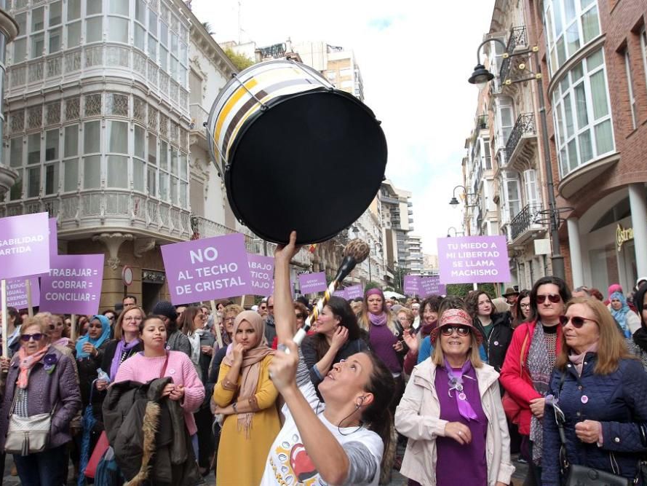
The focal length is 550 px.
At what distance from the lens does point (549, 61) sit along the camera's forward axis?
61.6 feet

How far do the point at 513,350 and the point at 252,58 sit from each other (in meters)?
33.6

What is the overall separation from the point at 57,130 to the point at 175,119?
166 inches

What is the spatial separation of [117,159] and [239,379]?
587 inches

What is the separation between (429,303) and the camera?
6288 millimetres

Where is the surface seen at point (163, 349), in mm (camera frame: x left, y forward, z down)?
(1352, 4614, 897)

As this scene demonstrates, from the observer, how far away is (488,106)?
40.0 m

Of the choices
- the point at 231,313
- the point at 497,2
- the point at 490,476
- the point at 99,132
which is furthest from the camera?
the point at 497,2

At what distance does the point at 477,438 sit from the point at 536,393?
83 centimetres

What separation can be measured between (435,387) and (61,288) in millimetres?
5761

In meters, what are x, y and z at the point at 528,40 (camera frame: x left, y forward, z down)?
(-8.91, 24.22, -8.82)

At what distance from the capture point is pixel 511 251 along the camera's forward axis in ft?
113

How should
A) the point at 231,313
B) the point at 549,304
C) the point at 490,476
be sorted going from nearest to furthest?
1. the point at 490,476
2. the point at 549,304
3. the point at 231,313

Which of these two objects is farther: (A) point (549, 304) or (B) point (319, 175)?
(A) point (549, 304)

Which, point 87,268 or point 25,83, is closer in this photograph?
point 87,268

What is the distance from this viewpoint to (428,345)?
17.2 feet

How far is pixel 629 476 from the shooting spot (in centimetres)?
297

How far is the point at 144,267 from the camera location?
19.1 metres

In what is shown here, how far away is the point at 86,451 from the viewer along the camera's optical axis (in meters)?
5.43

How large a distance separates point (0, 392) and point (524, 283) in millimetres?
33139

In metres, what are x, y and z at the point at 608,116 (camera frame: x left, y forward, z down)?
(-7.67, 14.99, -3.41)

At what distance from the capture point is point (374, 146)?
1989 mm

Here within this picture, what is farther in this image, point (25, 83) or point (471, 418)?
point (25, 83)
